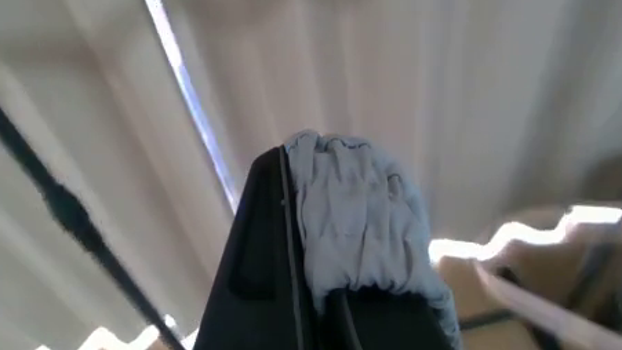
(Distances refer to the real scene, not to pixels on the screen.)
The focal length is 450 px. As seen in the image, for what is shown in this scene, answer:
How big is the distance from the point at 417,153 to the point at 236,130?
1.190 feet

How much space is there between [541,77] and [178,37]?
0.638 meters

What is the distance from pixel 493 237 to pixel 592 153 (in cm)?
29.8

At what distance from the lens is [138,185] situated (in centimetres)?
83.0

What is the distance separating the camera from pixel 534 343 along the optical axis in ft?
3.620

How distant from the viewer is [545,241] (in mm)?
1197

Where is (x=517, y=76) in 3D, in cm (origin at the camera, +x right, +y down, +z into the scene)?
(36.2, -17.4, 83.2)

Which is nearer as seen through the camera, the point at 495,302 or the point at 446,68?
the point at 446,68

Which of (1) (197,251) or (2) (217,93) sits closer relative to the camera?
(2) (217,93)

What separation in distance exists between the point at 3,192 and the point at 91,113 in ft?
0.767

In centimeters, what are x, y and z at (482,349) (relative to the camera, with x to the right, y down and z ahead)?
(40.6, 41.9, 110.9)

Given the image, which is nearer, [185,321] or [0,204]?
[0,204]

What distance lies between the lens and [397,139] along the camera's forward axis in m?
0.875

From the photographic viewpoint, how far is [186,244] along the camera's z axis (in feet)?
3.256

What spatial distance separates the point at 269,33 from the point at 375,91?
0.215 metres

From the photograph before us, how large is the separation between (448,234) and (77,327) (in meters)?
0.989

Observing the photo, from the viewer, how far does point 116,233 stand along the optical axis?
0.858 m

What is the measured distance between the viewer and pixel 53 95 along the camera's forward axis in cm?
64.7

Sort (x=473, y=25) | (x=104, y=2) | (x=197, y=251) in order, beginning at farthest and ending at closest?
1. (x=197, y=251)
2. (x=473, y=25)
3. (x=104, y=2)

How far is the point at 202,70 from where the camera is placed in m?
0.678

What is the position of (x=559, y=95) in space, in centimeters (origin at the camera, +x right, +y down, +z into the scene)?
(46.0, -14.8, 88.7)

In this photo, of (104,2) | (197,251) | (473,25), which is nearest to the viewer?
(104,2)

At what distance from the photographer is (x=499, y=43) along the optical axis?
778 mm
